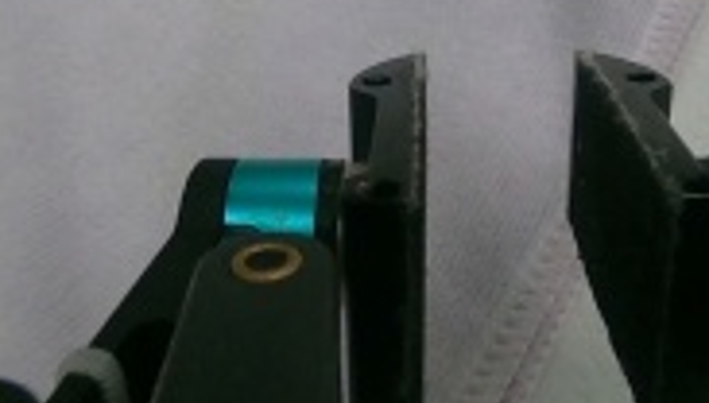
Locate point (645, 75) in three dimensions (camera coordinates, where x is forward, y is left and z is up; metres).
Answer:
(0.094, -0.033, 0.014)

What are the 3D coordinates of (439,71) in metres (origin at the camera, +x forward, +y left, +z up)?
(0.153, -0.016, 0.024)

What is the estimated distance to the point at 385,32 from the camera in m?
0.158

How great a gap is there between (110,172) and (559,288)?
0.079 m

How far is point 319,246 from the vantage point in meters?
0.073

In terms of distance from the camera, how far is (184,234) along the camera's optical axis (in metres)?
0.081

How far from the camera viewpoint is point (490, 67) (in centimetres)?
15.2

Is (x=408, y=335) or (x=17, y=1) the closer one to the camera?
(x=408, y=335)

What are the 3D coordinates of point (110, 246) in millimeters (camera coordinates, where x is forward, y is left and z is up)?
(143, 40, -7)

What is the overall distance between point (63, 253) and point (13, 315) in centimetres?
1.2

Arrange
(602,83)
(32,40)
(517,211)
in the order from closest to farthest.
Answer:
(602,83) < (517,211) < (32,40)

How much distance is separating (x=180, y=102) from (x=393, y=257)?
0.297ft

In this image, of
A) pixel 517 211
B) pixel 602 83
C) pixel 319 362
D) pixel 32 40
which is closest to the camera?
pixel 319 362

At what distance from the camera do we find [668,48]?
14.9cm

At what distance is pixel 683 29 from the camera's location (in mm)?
151

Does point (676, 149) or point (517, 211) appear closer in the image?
point (676, 149)

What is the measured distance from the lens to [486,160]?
0.468 ft

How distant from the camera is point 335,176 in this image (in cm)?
8.3

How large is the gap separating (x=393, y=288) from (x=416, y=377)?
0.012m

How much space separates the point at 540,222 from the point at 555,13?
1.75 inches

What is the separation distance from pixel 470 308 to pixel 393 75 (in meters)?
0.050

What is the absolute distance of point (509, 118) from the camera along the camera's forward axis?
0.146 meters

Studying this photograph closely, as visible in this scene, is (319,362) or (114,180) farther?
(114,180)
